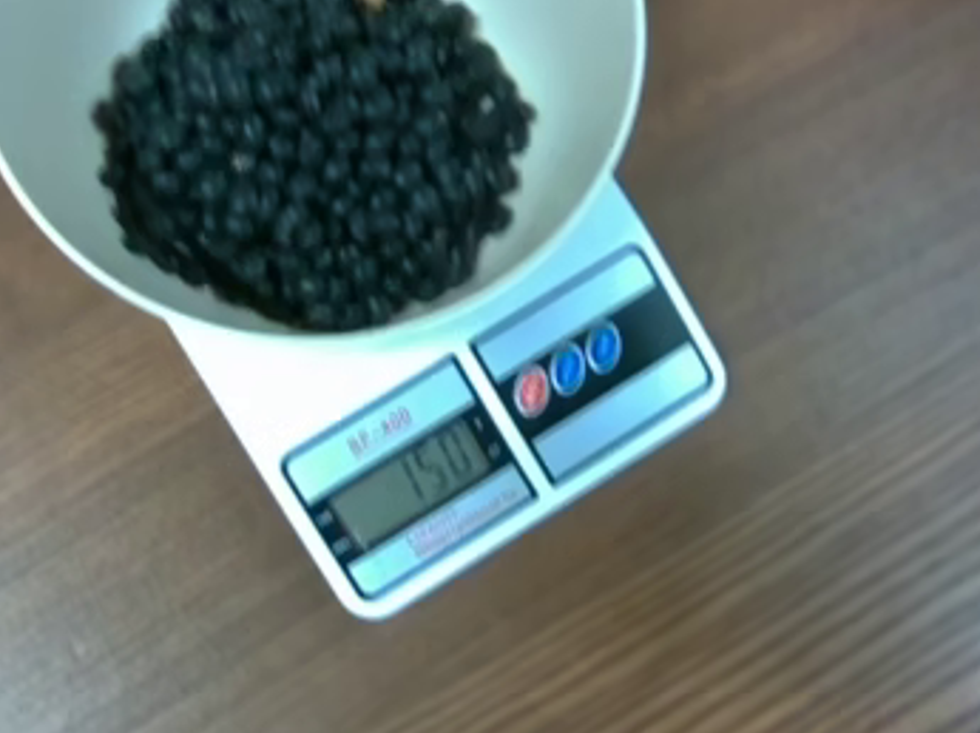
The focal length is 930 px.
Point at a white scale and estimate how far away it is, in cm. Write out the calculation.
Location: (427, 447)
Opposite edges: (268, 481), (654, 246)
Span in pixels = √((654 − 268)² + (481 − 246)²) = 452 px
Physical span ≈ 15.1 cm
Distance from the camera = focal length × physical span / span in pixels = 930 × 15.1 / 452 = 31.1 cm
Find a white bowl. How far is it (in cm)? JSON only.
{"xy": [55, 21], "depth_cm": 25.1}
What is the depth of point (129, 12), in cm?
27.6
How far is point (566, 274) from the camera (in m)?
0.308
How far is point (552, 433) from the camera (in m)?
0.309
